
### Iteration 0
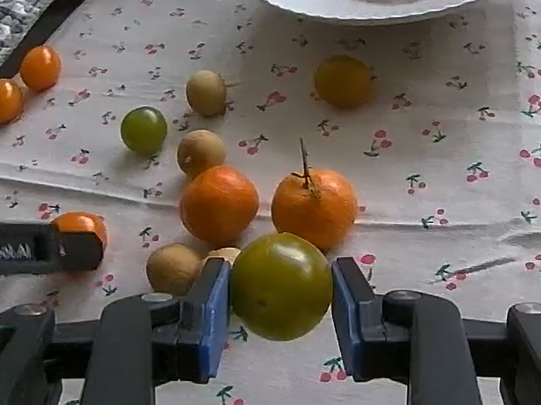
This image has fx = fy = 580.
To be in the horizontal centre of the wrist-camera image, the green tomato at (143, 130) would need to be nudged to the right.

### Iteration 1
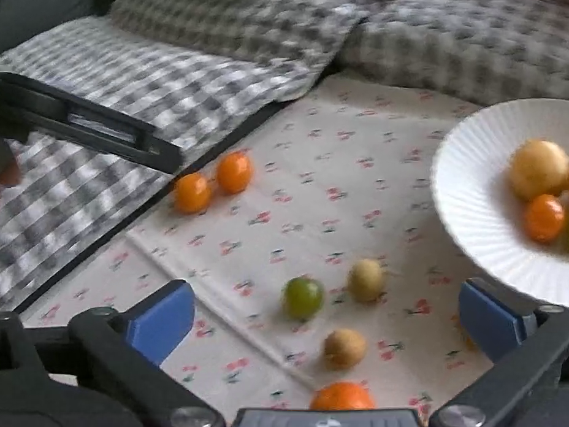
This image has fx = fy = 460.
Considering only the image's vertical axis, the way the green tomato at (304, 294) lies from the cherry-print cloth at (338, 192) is down.
